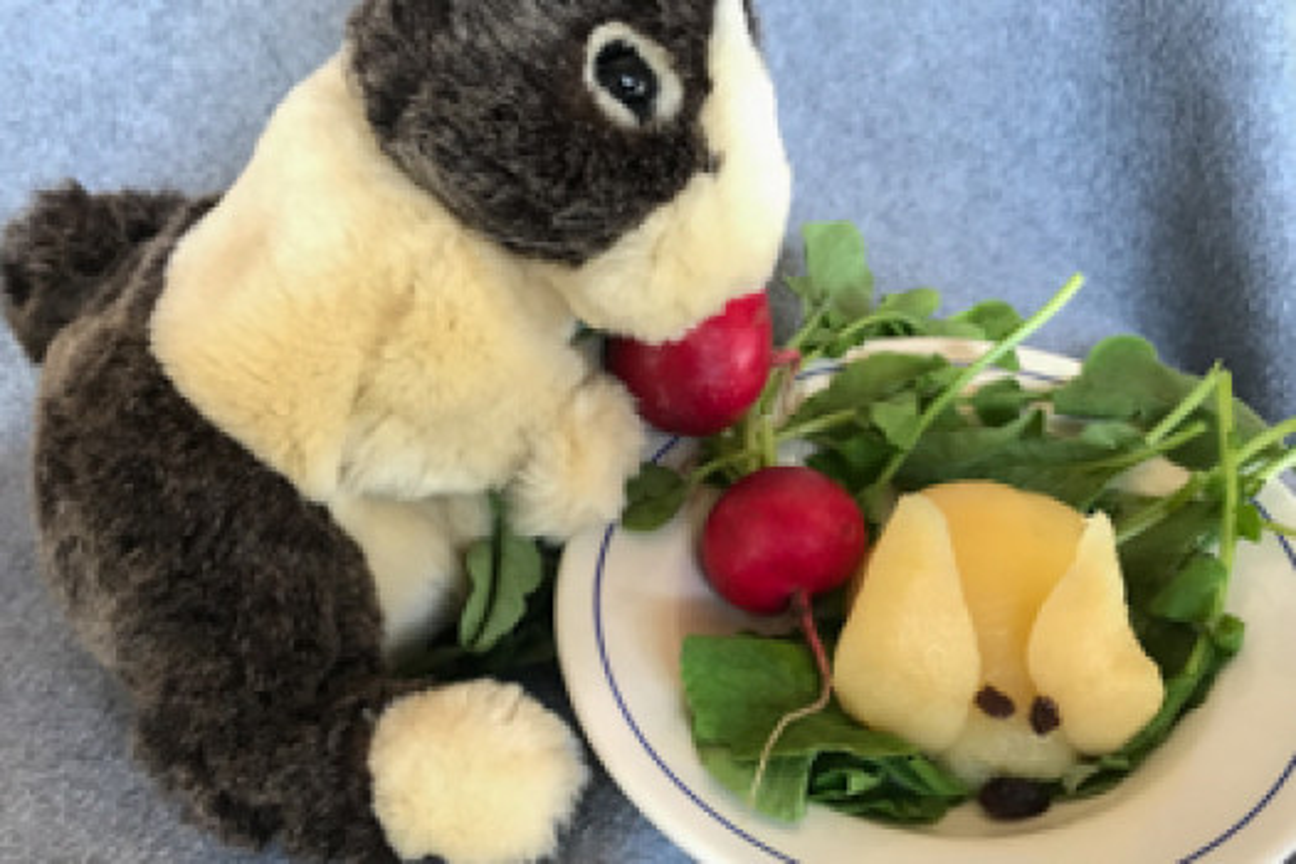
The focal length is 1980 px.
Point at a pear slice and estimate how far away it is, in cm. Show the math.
Position in the image: (909, 635)
Opposite edges: (909, 739), (914, 494)
Apparent size = sqrt((914 - 909)^2 + (739 - 494)^2) = 245 px
Physical size: about 4.6 cm
Distance from the camera = focal length * physical size / apparent size = 1980 * 4.6 / 245 = 37.2 cm
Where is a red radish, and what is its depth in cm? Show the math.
Position in the image: (783, 556)
Opposite edges: (754, 796), (781, 467)
Apparent size = sqrt((781 - 754)^2 + (796 - 467)^2) = 330 px
Physical size: about 6.7 cm
Distance from the camera = focal length * physical size / apparent size = 1980 * 6.7 / 330 = 40.2 cm
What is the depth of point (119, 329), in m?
0.368
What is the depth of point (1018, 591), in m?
0.386
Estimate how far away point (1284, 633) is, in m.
0.397
